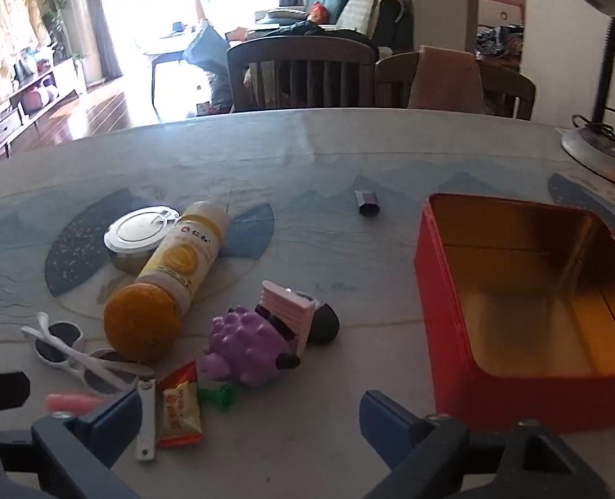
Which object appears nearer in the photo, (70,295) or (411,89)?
(70,295)

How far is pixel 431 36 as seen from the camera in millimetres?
1878

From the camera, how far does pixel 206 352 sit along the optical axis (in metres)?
0.249

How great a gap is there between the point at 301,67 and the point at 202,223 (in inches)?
40.62

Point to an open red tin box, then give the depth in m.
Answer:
[539,309], 0.305 m

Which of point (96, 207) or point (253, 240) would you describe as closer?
point (253, 240)

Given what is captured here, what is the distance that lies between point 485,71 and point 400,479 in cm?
112.3

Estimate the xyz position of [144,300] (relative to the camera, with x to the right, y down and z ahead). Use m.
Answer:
(-0.103, 0.031, 0.246)

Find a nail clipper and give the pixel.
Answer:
(146, 419)

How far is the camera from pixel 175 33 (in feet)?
11.381

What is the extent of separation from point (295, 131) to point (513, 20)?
5.131 m

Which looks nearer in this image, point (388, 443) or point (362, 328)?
point (388, 443)

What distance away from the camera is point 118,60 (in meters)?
3.948

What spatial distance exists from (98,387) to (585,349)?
371 mm

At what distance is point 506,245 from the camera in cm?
34.8

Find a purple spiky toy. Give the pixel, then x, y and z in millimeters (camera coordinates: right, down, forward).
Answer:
(247,345), at (-34, 54, 229)

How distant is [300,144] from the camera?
545mm

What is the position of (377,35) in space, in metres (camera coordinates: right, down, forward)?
(0.380, -1.089, 1.879)

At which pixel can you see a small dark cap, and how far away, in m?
(368, 203), 0.398 m

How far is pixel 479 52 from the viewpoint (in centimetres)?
301.8

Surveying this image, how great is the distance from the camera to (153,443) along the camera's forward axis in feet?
0.695
